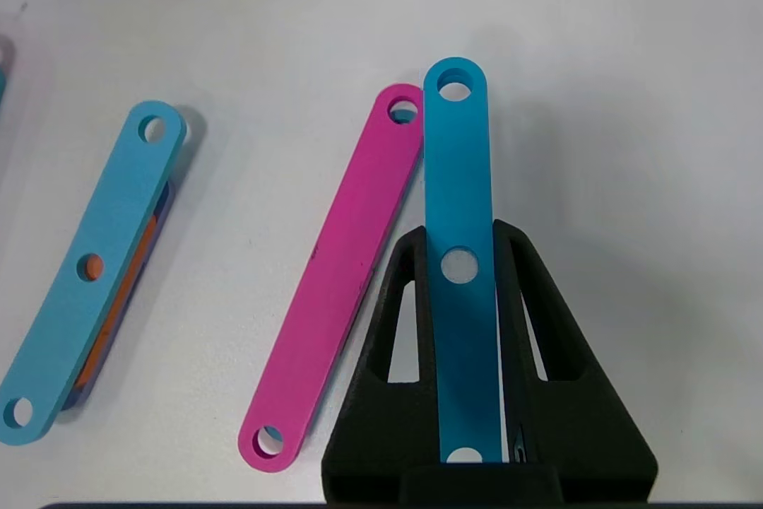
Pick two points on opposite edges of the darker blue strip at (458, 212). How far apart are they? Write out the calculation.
Actual size ≈ 10.6 cm
Edges: (450, 57), (471, 447)
Size in pixels = √((471 - 450)² + (447 - 57)²) = 391 px
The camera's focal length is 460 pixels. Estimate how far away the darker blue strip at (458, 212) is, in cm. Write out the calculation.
Distance from the camera = focal length · actual size / size in pixels = 460 · 10.6 / 391 = 12.5 cm
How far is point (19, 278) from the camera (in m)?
0.163
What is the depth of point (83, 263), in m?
0.152
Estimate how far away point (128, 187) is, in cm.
15.1
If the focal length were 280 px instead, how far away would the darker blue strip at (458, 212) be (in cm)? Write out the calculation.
Distance from the camera = focal length · actual size / size in pixels = 280 · 10.6 / 391 = 7.6 cm
